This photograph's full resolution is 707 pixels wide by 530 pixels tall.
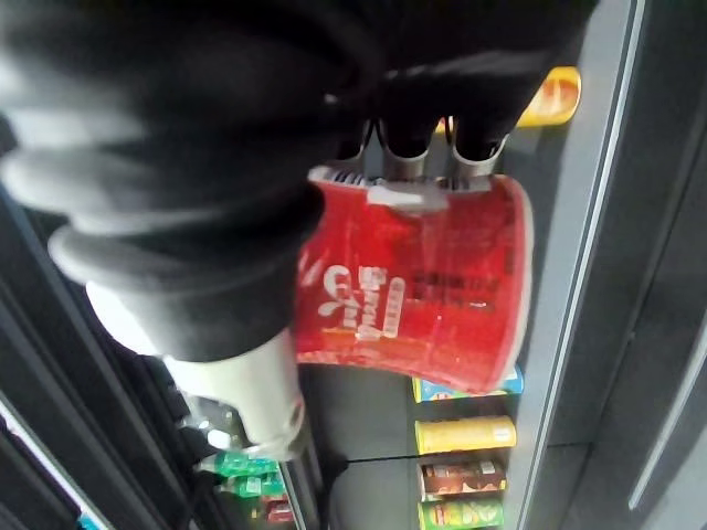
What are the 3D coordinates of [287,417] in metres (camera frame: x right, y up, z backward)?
(-0.015, -0.036, -0.087)

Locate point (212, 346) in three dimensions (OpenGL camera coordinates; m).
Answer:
(-0.027, -0.014, -0.067)

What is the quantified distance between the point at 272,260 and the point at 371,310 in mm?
40

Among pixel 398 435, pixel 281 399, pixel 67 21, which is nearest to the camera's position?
pixel 67 21

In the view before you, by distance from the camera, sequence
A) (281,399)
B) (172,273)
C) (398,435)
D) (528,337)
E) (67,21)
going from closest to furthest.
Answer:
(67,21) < (172,273) < (281,399) < (528,337) < (398,435)

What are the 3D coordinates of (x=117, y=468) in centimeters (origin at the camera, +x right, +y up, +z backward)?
(-38.7, -32.4, -56.6)

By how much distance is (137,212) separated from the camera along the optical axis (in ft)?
0.164

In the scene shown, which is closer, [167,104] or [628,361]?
[167,104]

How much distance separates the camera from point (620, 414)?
2.711 ft

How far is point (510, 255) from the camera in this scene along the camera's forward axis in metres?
0.089

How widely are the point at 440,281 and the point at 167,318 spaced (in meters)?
0.066

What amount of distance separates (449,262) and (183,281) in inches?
2.59

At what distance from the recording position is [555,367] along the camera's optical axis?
0.540 m

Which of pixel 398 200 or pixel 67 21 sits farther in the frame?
pixel 398 200

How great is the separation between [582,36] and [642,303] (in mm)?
589

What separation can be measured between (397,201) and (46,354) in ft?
1.820

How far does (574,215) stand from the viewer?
1.479 feet

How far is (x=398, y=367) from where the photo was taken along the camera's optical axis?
97 millimetres

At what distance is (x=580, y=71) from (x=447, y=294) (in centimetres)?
49.1

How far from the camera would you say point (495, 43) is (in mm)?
63

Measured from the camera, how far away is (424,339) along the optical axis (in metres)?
0.093

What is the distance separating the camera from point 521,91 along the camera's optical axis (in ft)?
0.258

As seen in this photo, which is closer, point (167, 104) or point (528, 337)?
point (167, 104)
